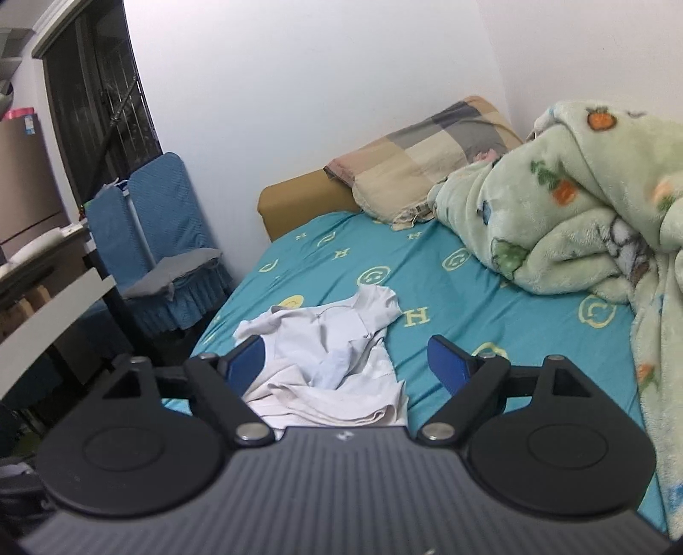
**From this vantage point, how far off is pixel x=294, y=164 in millimetres? Answer in a sentence.**
The range from the camera to pixel x=294, y=164 is 1297 mm.

**Camera-to-pixel x=312, y=240 range in millimetres? Answer in a sentence.**
Pixel x=312, y=240 lies at roughly 1022 mm from the camera.

**Give the 3D distance separating pixel x=250, y=111 and pixel x=74, y=273. In millimetres, please. Answer in a sentence.**
distance from pixel x=250, y=111 to pixel x=74, y=273 is roughly 950 mm

**How far does the camera sit from pixel x=301, y=178 in millimetres? Answer in a sentence.**
The picture puts pixel x=301, y=178 at a depth of 1258 mm.

**Let me know the depth of pixel x=179, y=273. In millimetres, please. Answer in a sentence.**
Seen from the camera, pixel x=179, y=273 lies at a depth of 1130 mm.

**How far from pixel x=294, y=164 is pixel x=312, y=240 in millimetres? Tell me briefly.**
Straight-line distance, pixel x=312, y=240 to pixel x=294, y=164: 457 mm.

